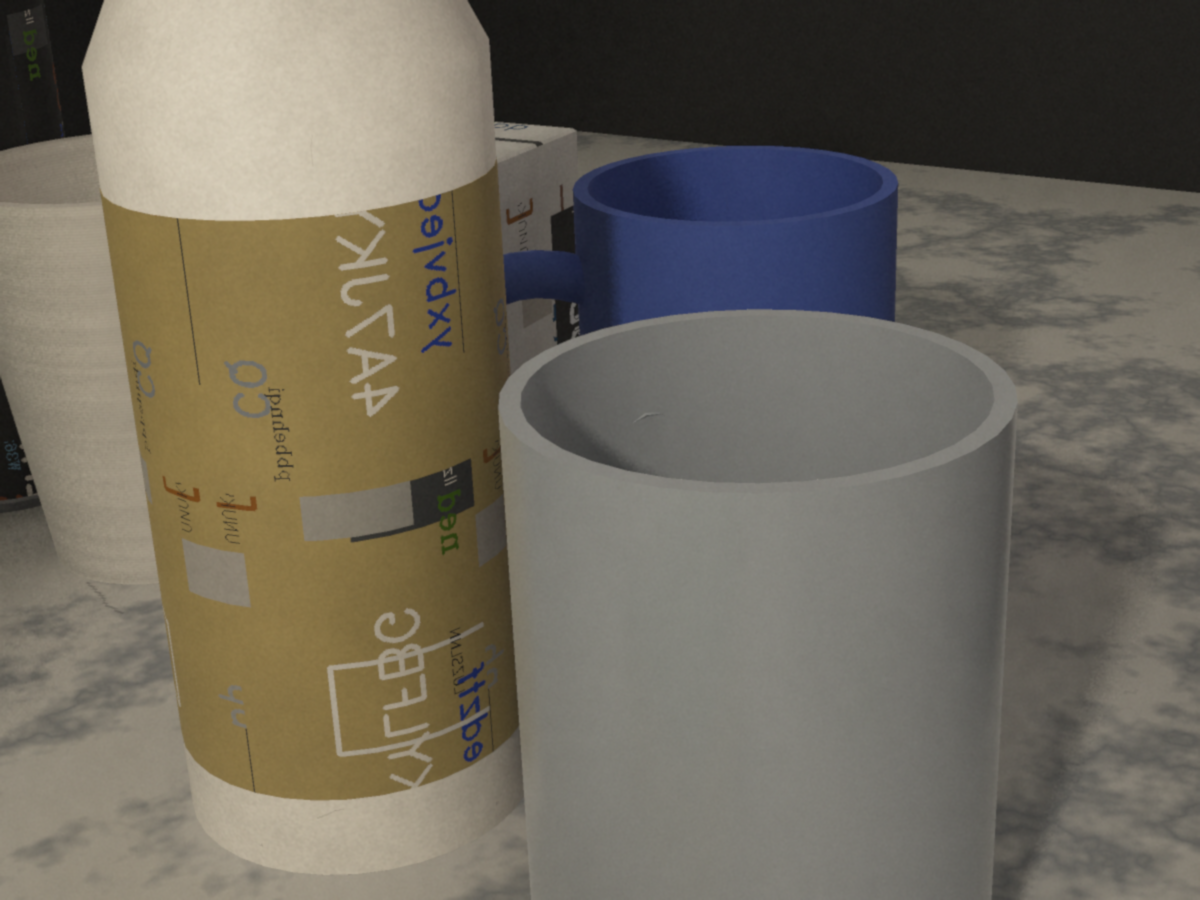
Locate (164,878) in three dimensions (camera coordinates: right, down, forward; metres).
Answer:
(-0.075, 0.073, 0.304)

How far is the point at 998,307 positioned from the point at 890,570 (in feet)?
1.213

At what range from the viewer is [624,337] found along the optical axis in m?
0.270

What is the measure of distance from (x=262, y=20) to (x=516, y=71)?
606mm

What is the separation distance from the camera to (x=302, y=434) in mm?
272

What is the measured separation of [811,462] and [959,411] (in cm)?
3.1

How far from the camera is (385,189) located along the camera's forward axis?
0.263m

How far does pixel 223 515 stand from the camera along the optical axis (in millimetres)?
280

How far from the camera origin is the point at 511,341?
48.9 centimetres

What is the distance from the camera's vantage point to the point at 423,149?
0.265m

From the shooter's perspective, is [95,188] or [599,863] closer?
[599,863]

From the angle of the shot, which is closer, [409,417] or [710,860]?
[710,860]

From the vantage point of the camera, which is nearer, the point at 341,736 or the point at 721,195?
the point at 341,736

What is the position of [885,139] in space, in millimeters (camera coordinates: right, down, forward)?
(121, -132, 755)

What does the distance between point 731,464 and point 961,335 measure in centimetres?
28.2

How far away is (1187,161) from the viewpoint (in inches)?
27.15

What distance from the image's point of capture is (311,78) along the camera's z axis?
25.3cm
